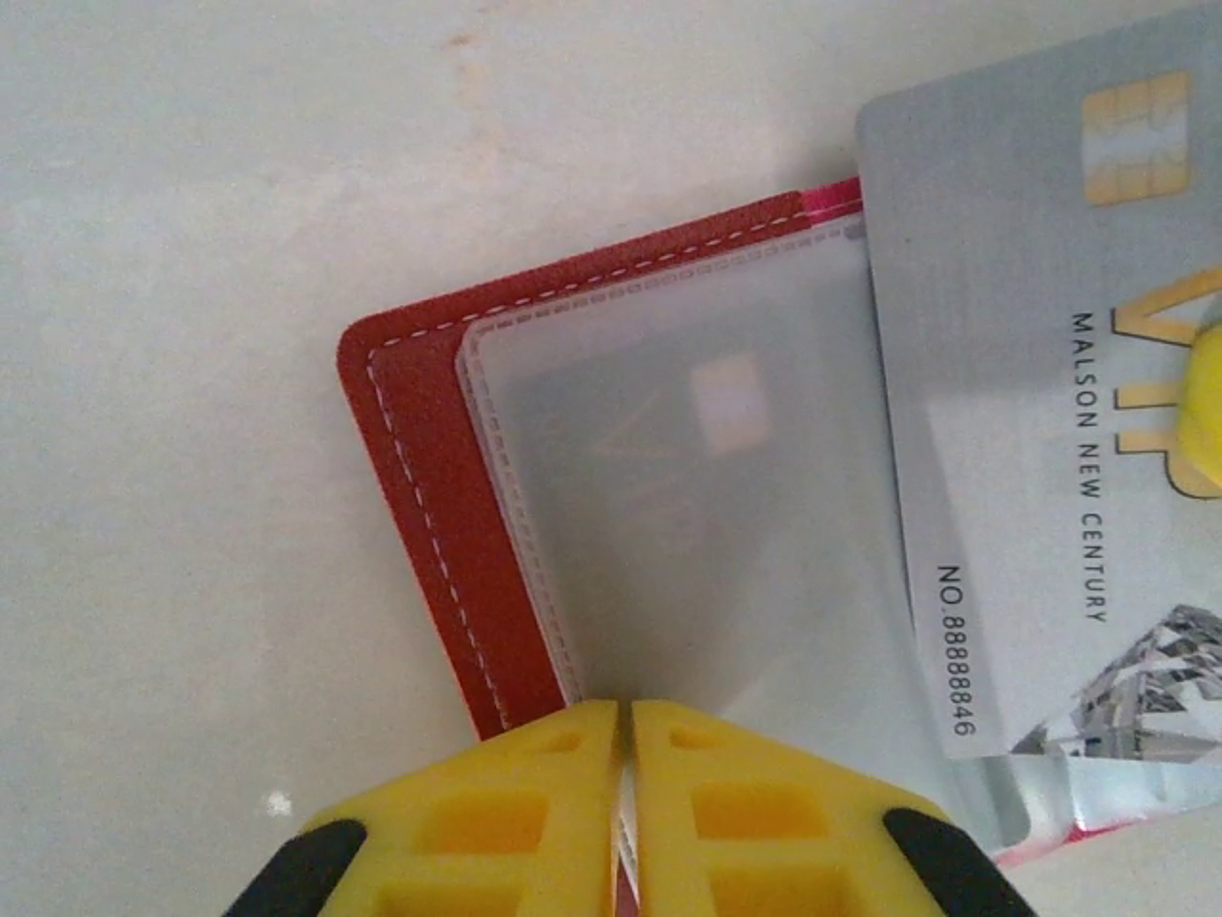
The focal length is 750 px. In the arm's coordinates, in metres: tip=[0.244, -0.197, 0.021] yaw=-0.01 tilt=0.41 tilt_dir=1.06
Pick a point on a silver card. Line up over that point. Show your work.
Silver card: at (1012, 344)
Spot straight below the gripper: (613, 712)
Offset right in the image ~ 0.041 m
Offset up in the image ~ 0.047 m
Image right, in the arm's axes = (cos(yaw), sin(yaw)) = (cos(-0.01), sin(-0.01)) = (1.000, -0.010)
Image up, in the arm's axes = (-sin(yaw), cos(yaw)) = (0.010, 1.000)
Move = offset right * image right + offset up * image up = 0.041 * (1.000, -0.010) + 0.047 * (0.010, 1.000) = (0.041, 0.047) m
Goal = tip + move = (0.244, -0.197) + (0.041, 0.047) = (0.285, -0.150) m
Length of the move = sqrt(0.041**2 + 0.047**2) = 0.062 m
Already lined up (within 0.02 m)? 0.062 >= 0.02, so no
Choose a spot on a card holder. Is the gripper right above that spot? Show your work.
Card holder: at (430, 497)
Spot straight below the gripper: (613, 712)
Offset right in the image ~ -0.022 m
Offset up in the image ~ 0.031 m
Image right, in the arm's axes = (cos(yaw), sin(yaw)) = (cos(-0.01), sin(-0.01)) = (1.000, -0.010)
Image up, in the arm's axes = (-sin(yaw), cos(yaw)) = (0.010, 1.000)
Move = offset right * image right + offset up * image up = -0.022 * (1.000, -0.010) + 0.031 * (0.010, 1.000) = (-0.022, 0.031) m
Goal = tip + move = (0.244, -0.197) + (-0.022, 0.031) = (0.222, -0.166) m
Length of the move = sqrt((-0.022)**2 + 0.031**2) = 0.038 m
Lined up (within 0.02 m)? 0.038 >= 0.02, so no
